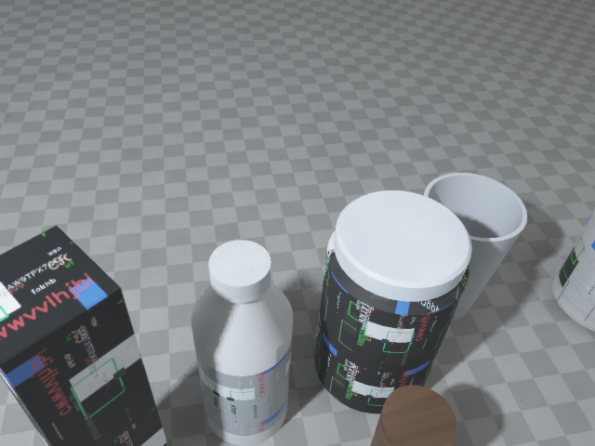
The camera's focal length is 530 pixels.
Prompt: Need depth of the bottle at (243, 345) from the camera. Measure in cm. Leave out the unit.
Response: 26.7

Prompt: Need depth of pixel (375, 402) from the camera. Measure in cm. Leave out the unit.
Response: 34.3

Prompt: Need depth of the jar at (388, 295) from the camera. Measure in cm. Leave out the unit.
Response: 27.3

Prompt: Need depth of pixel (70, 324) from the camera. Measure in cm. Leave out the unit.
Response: 18.1

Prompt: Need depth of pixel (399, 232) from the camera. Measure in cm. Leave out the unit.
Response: 29.0

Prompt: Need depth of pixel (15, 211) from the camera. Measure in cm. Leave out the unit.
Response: 48.3

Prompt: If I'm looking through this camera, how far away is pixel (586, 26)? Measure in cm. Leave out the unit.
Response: 83.4

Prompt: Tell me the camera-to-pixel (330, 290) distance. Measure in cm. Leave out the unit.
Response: 30.4

